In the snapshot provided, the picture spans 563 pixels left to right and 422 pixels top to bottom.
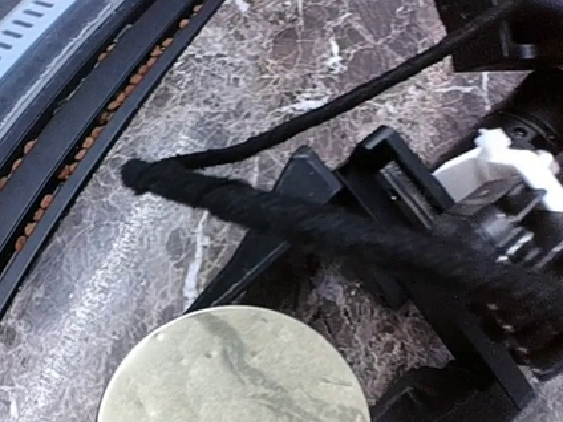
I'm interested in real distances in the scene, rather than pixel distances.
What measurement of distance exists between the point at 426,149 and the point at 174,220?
0.498 ft

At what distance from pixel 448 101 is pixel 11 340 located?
11.32 inches

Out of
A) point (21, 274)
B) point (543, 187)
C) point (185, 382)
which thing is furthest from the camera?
point (21, 274)

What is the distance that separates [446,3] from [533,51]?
0.144 ft

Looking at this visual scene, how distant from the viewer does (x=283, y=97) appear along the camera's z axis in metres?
0.257

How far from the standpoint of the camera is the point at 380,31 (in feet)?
0.986

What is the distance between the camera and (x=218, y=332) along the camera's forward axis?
12.7 centimetres

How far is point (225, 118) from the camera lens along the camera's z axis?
24.3cm

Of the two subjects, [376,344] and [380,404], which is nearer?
[380,404]

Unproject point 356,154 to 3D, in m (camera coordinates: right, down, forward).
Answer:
(0.027, -0.020, 0.159)

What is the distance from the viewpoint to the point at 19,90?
0.734 feet

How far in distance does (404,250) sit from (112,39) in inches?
9.98

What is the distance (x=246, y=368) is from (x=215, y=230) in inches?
3.89

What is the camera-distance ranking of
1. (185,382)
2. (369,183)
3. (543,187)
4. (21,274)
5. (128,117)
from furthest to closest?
(128,117)
(21,274)
(369,183)
(185,382)
(543,187)

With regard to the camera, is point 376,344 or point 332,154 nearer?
point 376,344

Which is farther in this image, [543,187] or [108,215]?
[108,215]

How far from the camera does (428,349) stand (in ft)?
0.688

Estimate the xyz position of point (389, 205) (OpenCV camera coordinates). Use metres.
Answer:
(0.039, -0.002, 0.163)

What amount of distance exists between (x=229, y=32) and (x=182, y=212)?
0.129 metres

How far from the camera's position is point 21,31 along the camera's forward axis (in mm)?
243

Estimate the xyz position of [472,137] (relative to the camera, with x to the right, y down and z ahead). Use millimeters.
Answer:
(77, -30, 173)

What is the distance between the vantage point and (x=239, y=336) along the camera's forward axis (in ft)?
0.422

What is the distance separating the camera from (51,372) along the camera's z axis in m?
0.171
